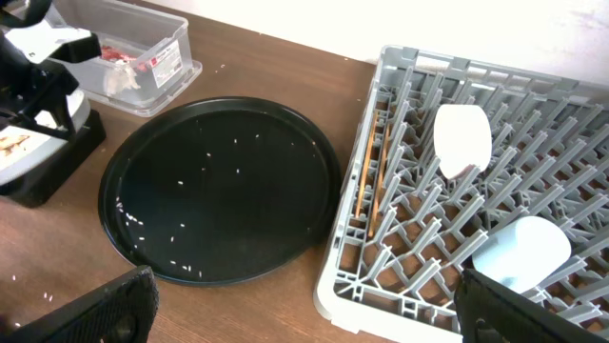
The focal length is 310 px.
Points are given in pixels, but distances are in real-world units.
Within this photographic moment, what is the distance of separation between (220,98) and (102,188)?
0.843 feet

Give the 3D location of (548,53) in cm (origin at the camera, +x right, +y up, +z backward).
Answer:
(47.0, 22.2, -58.2)

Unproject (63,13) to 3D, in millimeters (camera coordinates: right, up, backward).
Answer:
(-525, 344, -673)

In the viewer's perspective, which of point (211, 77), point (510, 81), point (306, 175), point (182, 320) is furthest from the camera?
point (211, 77)

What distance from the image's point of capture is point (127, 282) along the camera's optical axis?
0.080 meters

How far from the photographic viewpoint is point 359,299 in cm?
37.2

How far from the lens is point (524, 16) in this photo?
557 millimetres

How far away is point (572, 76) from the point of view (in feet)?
1.946

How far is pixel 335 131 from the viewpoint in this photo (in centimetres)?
58.8

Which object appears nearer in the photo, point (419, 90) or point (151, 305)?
point (151, 305)

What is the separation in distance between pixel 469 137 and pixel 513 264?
17.7cm

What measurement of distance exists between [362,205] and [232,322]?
0.772 ft

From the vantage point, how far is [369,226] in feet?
1.427

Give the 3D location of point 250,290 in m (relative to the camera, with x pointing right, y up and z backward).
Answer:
(-0.065, -0.152, -0.392)

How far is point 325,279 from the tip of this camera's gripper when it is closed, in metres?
0.284

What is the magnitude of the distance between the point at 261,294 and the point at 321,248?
4.02 inches

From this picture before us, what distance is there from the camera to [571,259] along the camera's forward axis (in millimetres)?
402

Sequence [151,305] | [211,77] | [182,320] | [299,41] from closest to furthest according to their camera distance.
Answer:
1. [151,305]
2. [182,320]
3. [211,77]
4. [299,41]

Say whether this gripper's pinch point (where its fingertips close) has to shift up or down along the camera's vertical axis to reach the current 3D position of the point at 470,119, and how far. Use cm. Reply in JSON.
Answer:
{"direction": "up", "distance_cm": 10.8}

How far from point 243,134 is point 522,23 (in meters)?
0.555

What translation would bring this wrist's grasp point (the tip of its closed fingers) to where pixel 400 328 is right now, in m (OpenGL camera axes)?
(0.110, -0.142, -0.249)

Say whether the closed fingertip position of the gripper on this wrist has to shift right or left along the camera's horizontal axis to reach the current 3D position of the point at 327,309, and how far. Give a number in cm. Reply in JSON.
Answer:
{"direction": "right", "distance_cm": 3.0}

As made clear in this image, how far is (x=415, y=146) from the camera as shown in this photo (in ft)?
1.785

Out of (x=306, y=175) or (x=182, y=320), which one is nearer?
(x=182, y=320)

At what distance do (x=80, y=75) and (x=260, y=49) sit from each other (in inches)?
15.02

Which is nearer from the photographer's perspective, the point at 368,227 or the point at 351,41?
the point at 368,227

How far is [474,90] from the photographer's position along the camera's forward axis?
605 mm
